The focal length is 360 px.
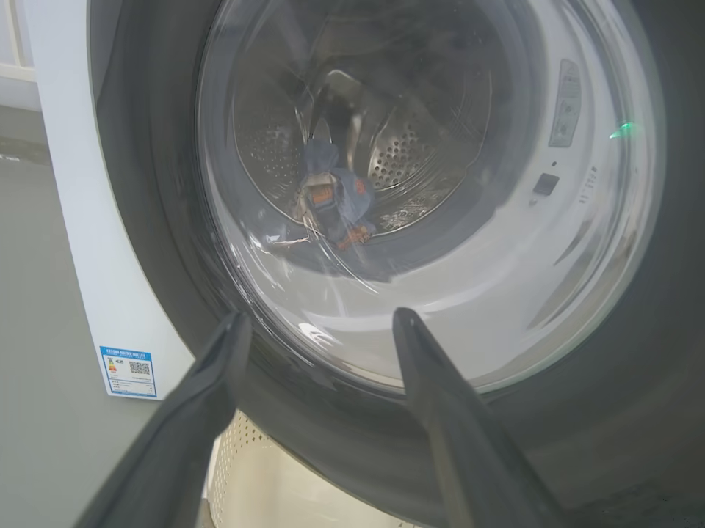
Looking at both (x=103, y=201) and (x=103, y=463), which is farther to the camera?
(x=103, y=463)

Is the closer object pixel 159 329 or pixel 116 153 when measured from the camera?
pixel 116 153

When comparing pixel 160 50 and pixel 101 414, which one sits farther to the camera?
pixel 101 414

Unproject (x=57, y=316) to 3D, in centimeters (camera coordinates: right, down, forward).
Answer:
(-52.9, 9.6, 61.0)

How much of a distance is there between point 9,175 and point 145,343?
83.5 cm

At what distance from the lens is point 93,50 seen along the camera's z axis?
24.5 centimetres

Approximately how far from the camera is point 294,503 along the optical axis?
495 mm

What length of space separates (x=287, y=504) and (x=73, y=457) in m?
0.293

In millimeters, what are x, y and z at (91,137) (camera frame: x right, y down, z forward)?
(-237, -115, 307)

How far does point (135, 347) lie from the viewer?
0.461 metres

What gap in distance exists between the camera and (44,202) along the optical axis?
2.748 ft

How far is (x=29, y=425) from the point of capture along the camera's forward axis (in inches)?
18.27

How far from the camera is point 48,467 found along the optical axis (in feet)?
1.418

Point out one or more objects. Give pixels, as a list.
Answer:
- clothes (335, 193)

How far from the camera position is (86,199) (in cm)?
33.8

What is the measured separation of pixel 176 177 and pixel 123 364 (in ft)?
1.059

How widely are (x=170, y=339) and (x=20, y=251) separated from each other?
0.548 meters

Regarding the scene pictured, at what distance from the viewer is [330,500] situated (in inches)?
20.06
